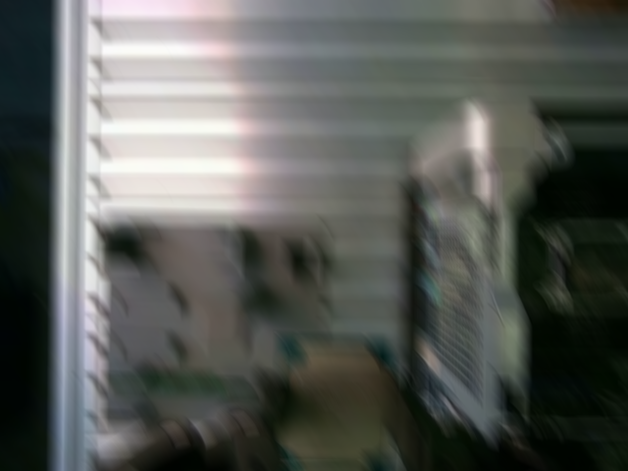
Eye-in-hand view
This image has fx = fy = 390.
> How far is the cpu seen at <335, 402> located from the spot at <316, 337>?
About 0.232 meters.
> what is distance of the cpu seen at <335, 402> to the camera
About 0.154 meters.
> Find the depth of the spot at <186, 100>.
About 0.390 meters.
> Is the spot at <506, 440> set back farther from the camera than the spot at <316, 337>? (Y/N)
N.
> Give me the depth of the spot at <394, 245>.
About 0.388 meters.
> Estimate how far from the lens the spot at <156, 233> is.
About 0.384 meters.
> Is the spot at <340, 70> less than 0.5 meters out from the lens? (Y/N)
Y.
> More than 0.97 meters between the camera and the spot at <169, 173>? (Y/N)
N.
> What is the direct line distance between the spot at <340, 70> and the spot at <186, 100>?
About 0.157 meters.
